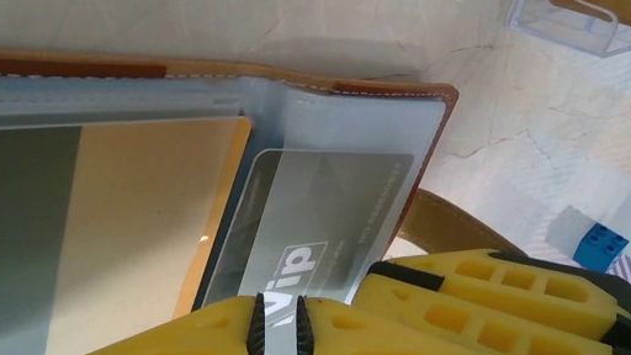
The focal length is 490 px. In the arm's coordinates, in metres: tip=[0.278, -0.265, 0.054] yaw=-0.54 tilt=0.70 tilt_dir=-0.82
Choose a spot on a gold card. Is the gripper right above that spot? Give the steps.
Gold card: pixel (138, 236)
Going straight down, the gripper lands at: (211, 246)
Error right in the image: about -0.016 m
Error up in the image: about 0.013 m
Image right, in the arm's axes = (cos(yaw), sin(yaw)) = (cos(-0.54), sin(-0.54)) = (0.858, -0.514)
Image up, in the arm's axes = (-sin(yaw), cos(yaw)) = (0.514, 0.858)
Move = error right * image right + error up * image up = -0.016 * (0.858, -0.514) + 0.013 * (0.514, 0.858) = (-0.007, 0.019) m
Target = tip + move = (0.278, -0.265) + (-0.007, 0.019) = (0.271, -0.246) m
Distance to move = sqrt((-0.007)^2 + 0.019^2) = 0.02025 m
Lined up (within 0.02 m)? 0.02025 >= 0.02, so no
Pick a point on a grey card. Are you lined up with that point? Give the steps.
Grey card: pixel (322, 236)
Going straight down, the gripper lands at: (211, 246)
Error right in the image: about 0.030 m
Error up in the image: about -0.015 m (measured parallel to the ground, though from here the point appears above the landing spot)
Image right, in the arm's axes = (cos(yaw), sin(yaw)) = (cos(-0.54), sin(-0.54)) = (0.858, -0.514)
Image up, in the arm's axes = (-sin(yaw), cos(yaw)) = (0.514, 0.858)
Move = error right * image right + error up * image up = 0.030 * (0.858, -0.514) + (-0.015) * (0.514, 0.858) = (0.018, -0.028) m
Target = tip + move = (0.278, -0.265) + (0.018, -0.028) = (0.296, -0.293) m
Distance to move = sqrt(0.018^2 + (-0.028)^2) = 0.033 m
Lined up (within 0.02 m)? 0.033 >= 0.02, so no
